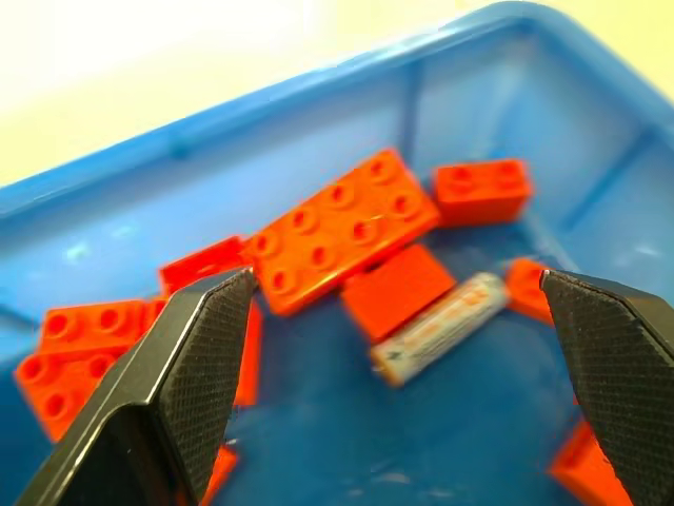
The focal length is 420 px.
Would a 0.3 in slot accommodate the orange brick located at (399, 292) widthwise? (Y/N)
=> N
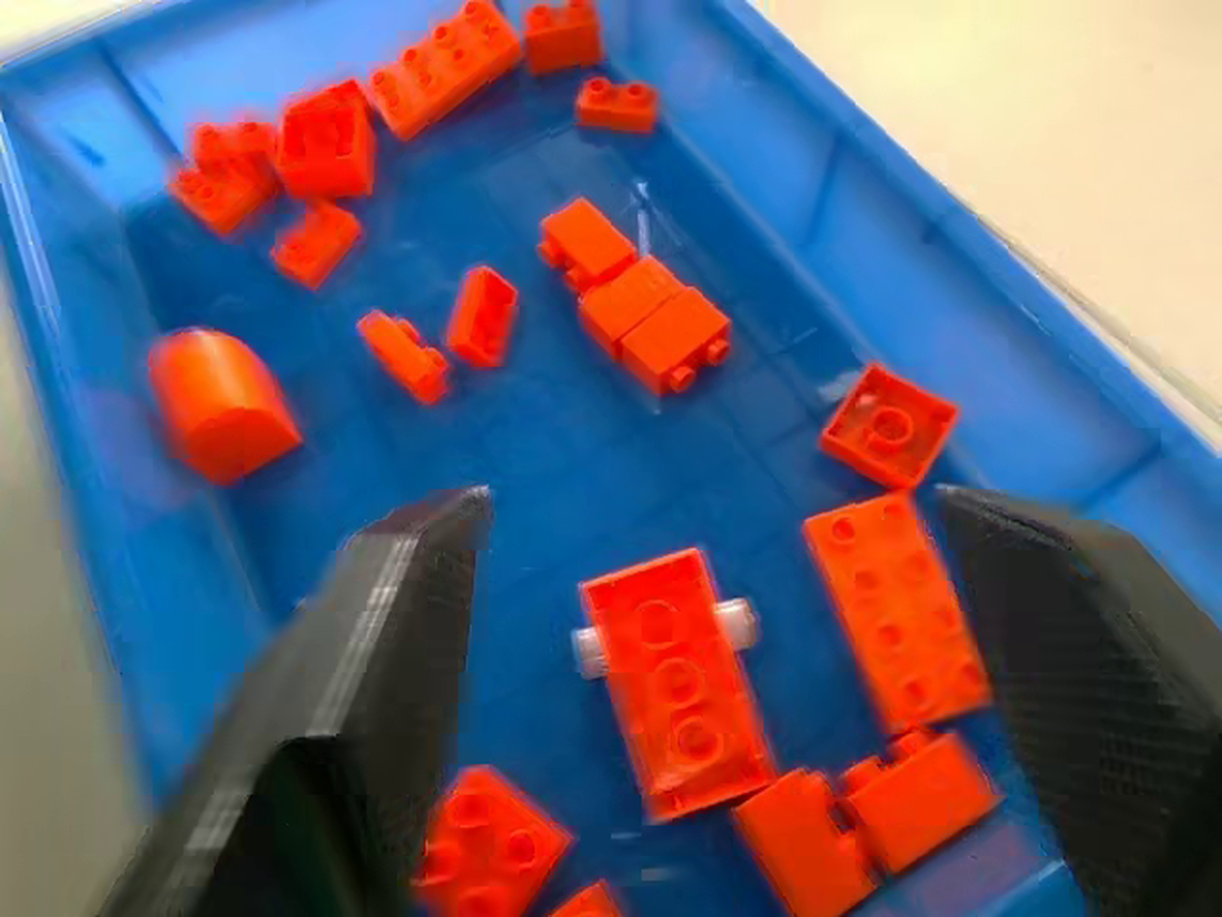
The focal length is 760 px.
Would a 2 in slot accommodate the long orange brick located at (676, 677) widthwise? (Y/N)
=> Y
